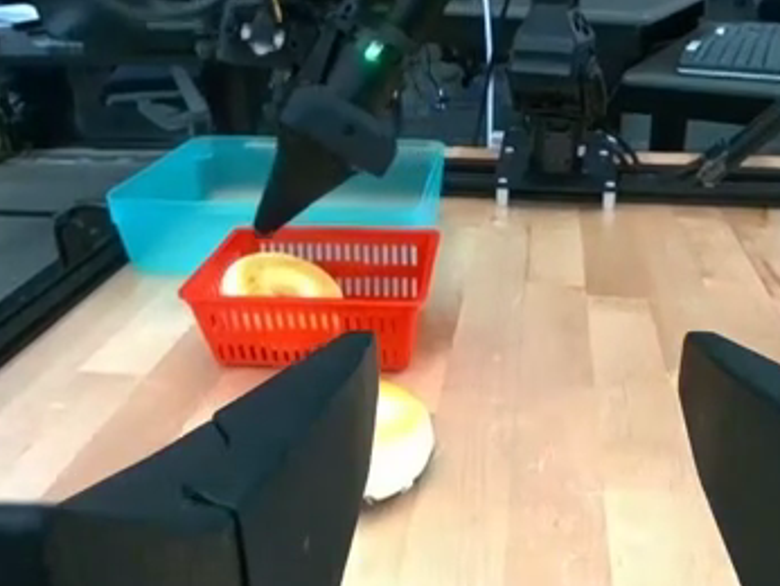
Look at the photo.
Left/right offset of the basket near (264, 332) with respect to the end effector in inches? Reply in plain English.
To line the gripper up with the basket near (264, 332), it needs to move 5.4 in to the left.
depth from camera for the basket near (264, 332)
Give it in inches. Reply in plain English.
The camera sees the basket near (264, 332) at a depth of 18.4 in.
